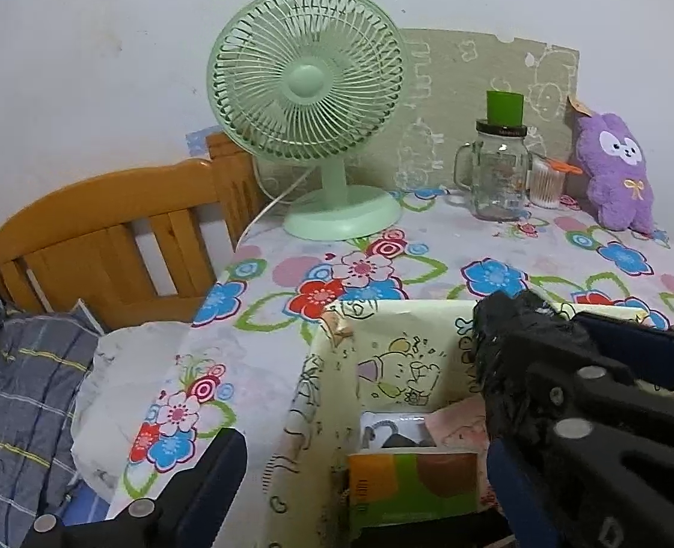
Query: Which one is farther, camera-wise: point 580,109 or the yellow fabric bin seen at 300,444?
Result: Point 580,109.
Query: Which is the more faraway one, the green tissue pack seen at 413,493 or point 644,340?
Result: The green tissue pack seen at 413,493.
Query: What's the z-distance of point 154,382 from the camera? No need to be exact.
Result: 409 millimetres.
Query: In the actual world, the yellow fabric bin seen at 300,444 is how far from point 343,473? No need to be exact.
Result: 53 millimetres.
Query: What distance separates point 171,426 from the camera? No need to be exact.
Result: 259 millimetres.
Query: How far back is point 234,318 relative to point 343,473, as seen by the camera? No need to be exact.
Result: 204 millimetres.
